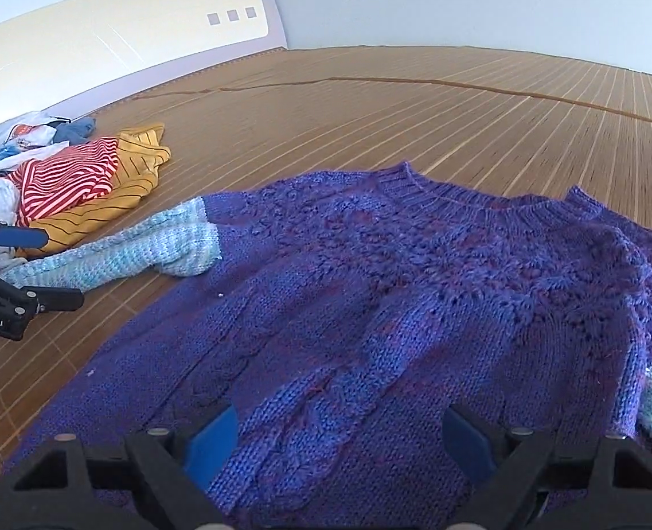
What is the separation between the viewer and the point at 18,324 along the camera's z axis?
21.6 cm

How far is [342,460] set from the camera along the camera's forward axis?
15.7cm

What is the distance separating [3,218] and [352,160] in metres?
0.401

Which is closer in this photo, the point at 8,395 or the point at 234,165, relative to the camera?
the point at 8,395

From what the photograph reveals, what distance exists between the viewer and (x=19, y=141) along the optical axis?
2.563ft

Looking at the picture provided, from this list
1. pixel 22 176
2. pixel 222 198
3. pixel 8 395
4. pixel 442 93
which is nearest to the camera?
pixel 8 395

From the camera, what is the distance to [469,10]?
1.416 m

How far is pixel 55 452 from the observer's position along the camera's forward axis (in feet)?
0.235

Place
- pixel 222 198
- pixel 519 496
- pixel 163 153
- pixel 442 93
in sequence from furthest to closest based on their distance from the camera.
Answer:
pixel 442 93 → pixel 163 153 → pixel 222 198 → pixel 519 496

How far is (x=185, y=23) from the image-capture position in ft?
5.139

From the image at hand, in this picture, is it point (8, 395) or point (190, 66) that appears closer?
point (8, 395)

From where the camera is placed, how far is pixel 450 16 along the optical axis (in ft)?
4.859

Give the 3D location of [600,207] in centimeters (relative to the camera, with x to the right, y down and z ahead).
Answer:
(19.8, -4.7, 26.3)

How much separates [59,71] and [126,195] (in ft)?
4.167

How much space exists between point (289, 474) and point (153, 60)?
177.0cm

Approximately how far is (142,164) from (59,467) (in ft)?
1.686

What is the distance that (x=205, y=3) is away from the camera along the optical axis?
1615 mm

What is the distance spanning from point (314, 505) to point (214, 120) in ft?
2.361

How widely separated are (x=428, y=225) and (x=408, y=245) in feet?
0.099

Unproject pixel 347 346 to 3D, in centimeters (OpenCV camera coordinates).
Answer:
(1.1, 4.0, 20.5)

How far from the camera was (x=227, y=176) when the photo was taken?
0.448 m

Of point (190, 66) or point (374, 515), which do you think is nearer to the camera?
point (374, 515)

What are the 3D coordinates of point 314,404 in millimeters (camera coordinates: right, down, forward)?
(-5, 59, 175)
